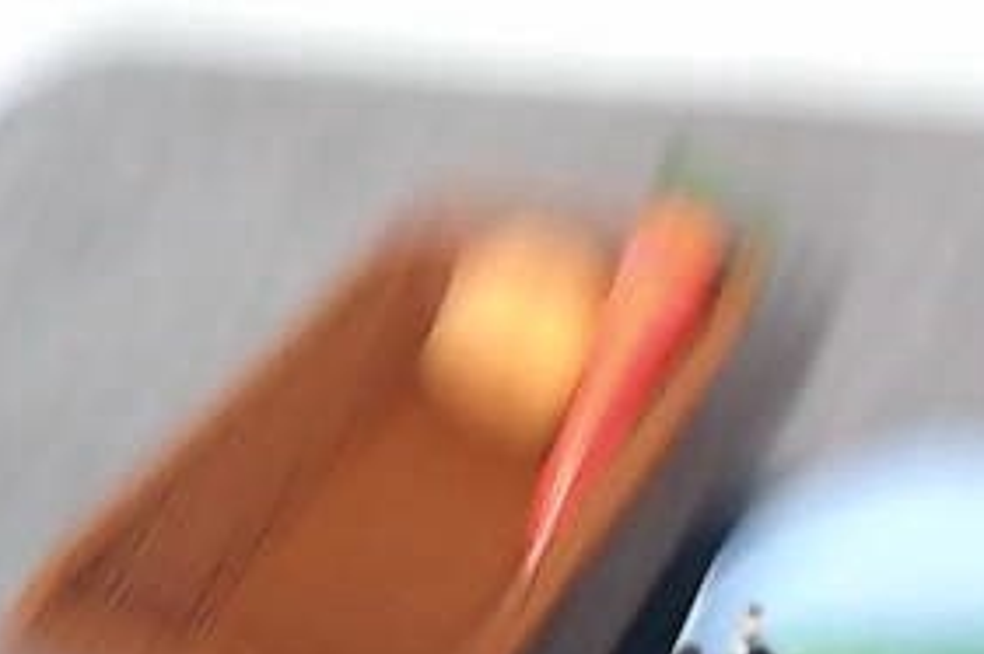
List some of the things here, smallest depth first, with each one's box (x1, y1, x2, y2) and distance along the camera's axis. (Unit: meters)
1. orange carrot: [522, 192, 728, 581], 0.662 m
2. yellow-orange fruit: [420, 213, 609, 451], 0.669 m

